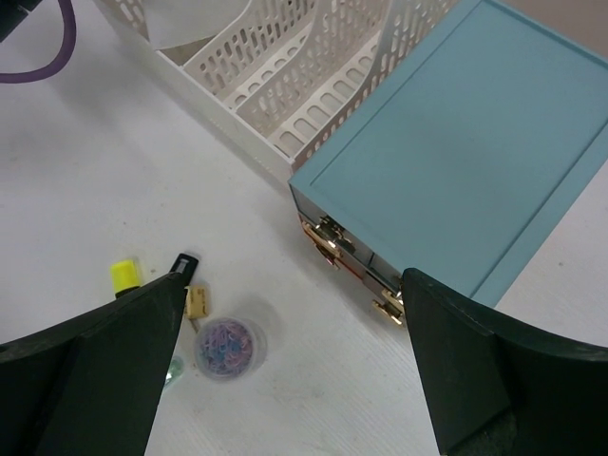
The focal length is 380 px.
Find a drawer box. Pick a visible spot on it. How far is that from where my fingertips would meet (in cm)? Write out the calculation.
Where the fingertips would meet: at (292, 279), depth ~ 14.9 cm
Drawer box: at (448, 178), depth ~ 27.1 cm
Forward = object depth - fingertip depth = 27.1 - 14.9 = 12.2 cm
Right of the fingertips ~ 10.9 cm
Down from the fingertips ~ -5.7 cm
Straight-line distance = sqrt(forward**2 + right**2 + down**2) = sqrt(12.2**2 + 10.9**2 + (-5.7)**2) = 17.3 cm
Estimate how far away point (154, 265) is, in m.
0.425
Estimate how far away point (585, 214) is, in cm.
40.1
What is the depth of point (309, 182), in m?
0.277
